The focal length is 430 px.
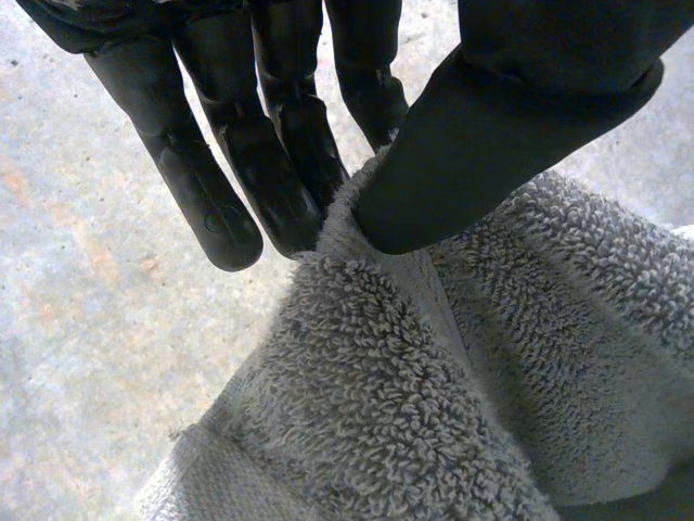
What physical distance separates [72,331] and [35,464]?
0.174 metres

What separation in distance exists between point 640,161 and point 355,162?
62.3cm

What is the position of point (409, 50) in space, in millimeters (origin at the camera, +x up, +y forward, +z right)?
(382, 757, 110)

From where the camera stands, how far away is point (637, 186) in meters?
0.871

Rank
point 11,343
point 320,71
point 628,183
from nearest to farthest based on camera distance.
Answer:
1. point 11,343
2. point 320,71
3. point 628,183

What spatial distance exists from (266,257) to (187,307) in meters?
0.136

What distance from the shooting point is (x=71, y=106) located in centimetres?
59.9

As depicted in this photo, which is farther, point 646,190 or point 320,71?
point 646,190

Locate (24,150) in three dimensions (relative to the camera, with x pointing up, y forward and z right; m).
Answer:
(0.156, 0.579, -0.444)

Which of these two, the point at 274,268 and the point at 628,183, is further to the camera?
the point at 628,183

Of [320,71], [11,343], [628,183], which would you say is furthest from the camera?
[628,183]

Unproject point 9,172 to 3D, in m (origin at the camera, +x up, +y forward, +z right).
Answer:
(0.125, 0.572, -0.459)

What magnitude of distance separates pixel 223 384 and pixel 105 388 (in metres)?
0.157

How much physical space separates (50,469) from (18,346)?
0.167 meters

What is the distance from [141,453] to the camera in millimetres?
585

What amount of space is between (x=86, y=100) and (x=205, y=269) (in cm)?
29.5

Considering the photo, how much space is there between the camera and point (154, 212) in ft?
2.025

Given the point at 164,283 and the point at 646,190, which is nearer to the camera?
the point at 164,283

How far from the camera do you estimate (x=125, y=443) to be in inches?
22.86

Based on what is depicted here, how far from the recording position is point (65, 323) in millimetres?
574

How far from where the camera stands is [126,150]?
2.014 feet

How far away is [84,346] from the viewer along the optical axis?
0.578 metres

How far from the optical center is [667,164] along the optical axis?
2.954ft
